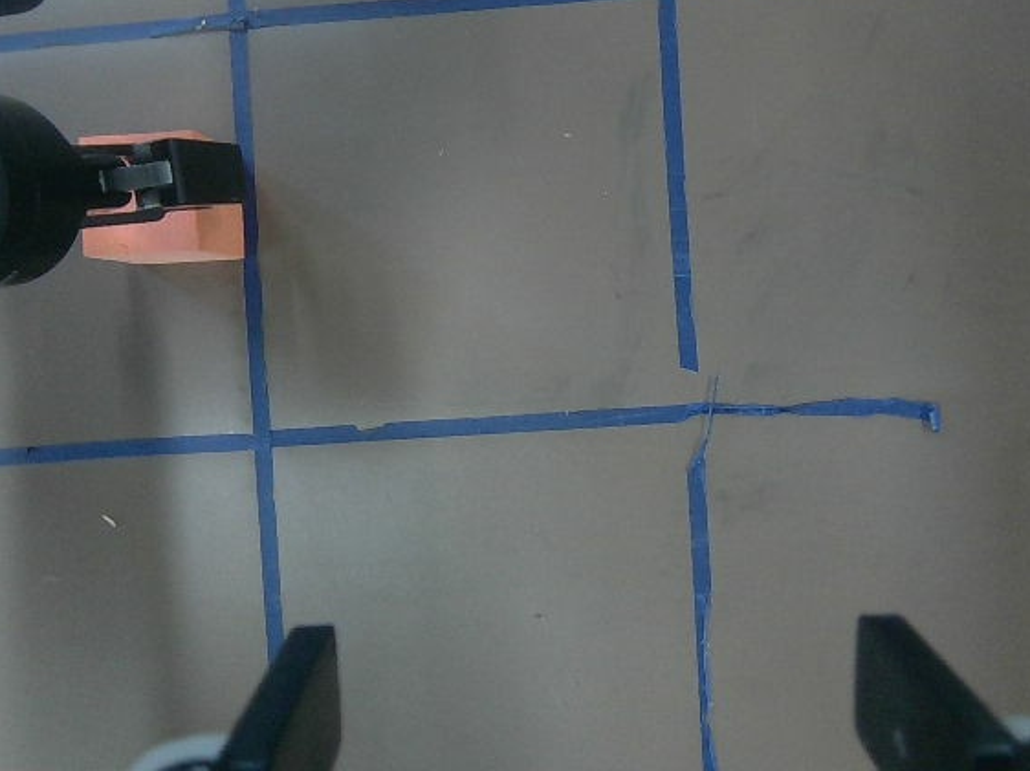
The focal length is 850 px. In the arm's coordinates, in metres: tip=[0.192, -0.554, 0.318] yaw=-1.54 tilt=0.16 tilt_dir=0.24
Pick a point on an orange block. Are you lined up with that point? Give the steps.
Orange block: pixel (191, 235)
Spot straight below the gripper: (576, 466)
Error right in the picture ≈ -0.190 m
Error up in the picture ≈ 0.126 m
Picture right, in the arm's axes = (cos(yaw), sin(yaw)) = (cos(-1.54), sin(-1.54)) = (0.031, -1.000)
Picture up, in the arm's axes = (-sin(yaw), cos(yaw)) = (1.000, 0.031)
Move = error right · picture right + error up · picture up = -0.190 · (0.031, -1.000) + 0.126 · (1.000, 0.031) = (0.120, 0.194) m
Target = tip + move = (0.192, -0.554) + (0.120, 0.194) = (0.312, -0.360) m
Distance to move = √(0.120² + 0.194²) = 0.228 m
Lined up (within 0.02 m)? 0.228 ≥ 0.02, so no
